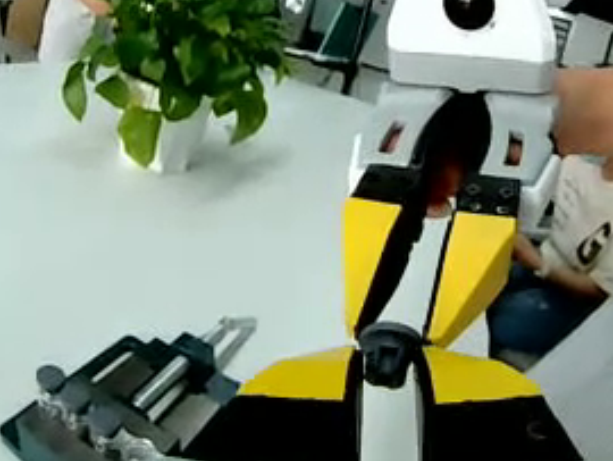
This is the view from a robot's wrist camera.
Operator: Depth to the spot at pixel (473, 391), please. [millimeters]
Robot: 88 mm
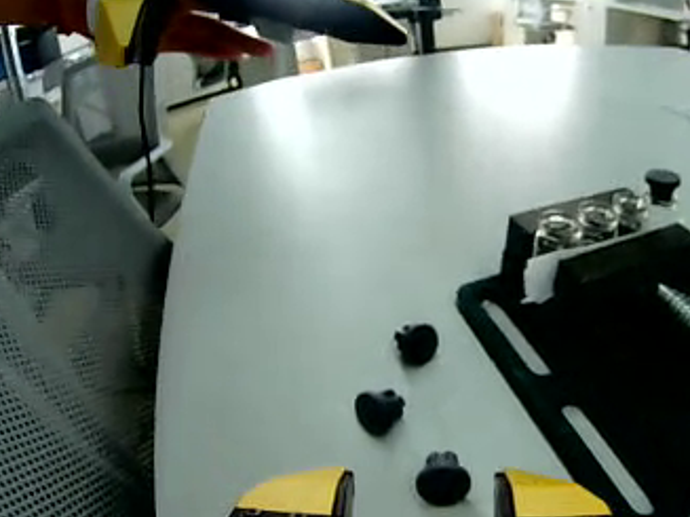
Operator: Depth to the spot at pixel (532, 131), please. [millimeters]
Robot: 397 mm
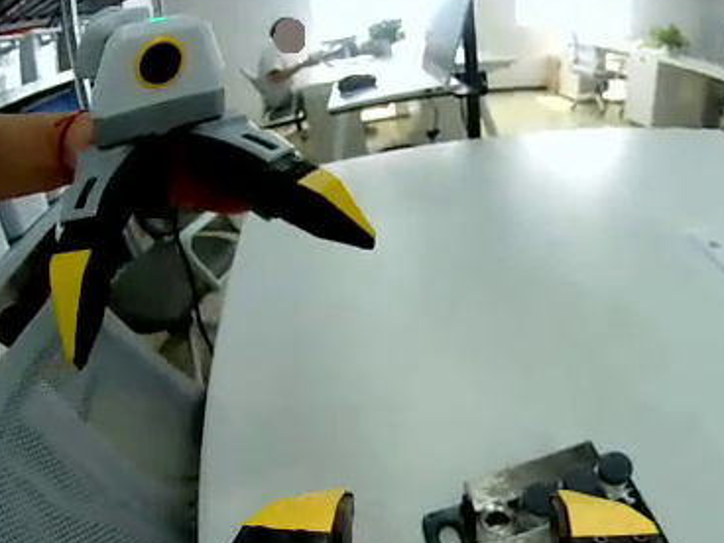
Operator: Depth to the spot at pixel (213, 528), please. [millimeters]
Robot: 238 mm
